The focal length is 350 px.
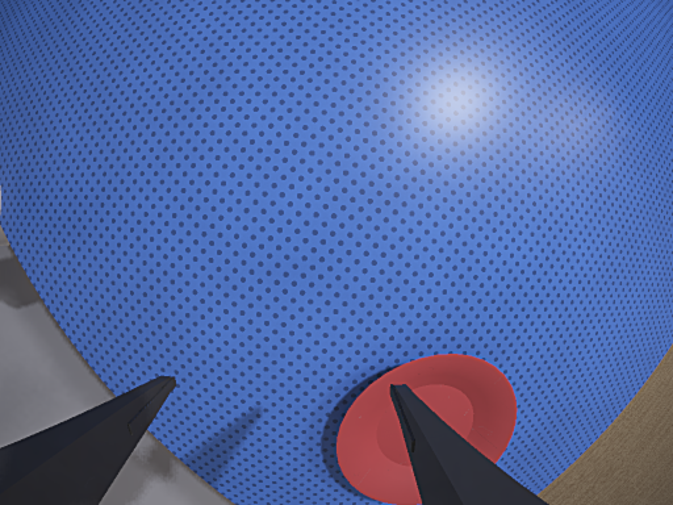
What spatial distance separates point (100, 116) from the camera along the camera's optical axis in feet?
0.726

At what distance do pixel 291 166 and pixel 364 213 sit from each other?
6.1 cm

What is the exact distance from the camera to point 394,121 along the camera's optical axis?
9.21 inches

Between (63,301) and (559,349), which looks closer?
(63,301)

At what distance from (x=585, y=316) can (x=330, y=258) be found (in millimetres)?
239

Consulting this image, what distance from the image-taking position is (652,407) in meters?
1.140

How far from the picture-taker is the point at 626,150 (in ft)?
0.803

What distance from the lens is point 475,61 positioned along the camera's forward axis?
0.232 metres

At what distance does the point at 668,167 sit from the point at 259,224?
427 mm

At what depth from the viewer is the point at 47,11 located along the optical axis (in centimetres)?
20.4

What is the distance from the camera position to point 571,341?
0.846 feet

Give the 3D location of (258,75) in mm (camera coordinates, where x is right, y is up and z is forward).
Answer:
(-57, 129, 226)

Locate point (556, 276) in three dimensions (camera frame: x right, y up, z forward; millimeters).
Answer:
(186, -21, 251)

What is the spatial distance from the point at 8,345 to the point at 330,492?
59.4cm

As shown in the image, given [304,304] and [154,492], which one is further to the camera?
[154,492]

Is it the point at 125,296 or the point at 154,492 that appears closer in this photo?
the point at 125,296

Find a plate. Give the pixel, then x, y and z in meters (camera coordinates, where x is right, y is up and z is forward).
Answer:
(448, 393), at (0.090, -0.113, 0.251)

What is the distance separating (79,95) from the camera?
218 millimetres
